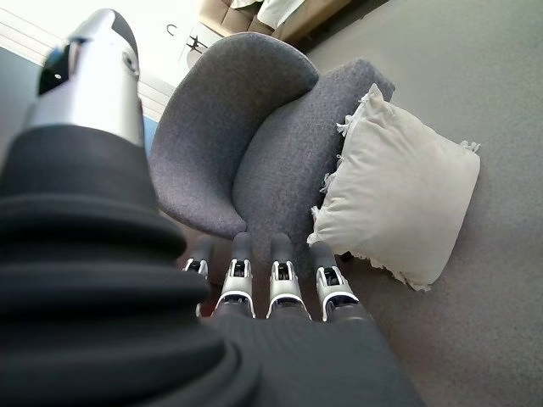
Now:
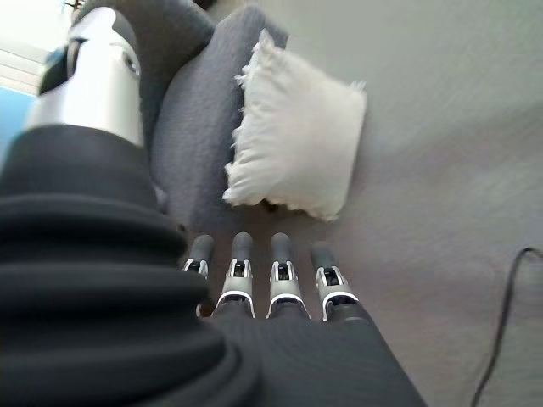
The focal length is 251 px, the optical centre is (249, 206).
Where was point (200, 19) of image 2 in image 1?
[309, 68]
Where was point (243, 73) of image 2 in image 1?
[345, 121]
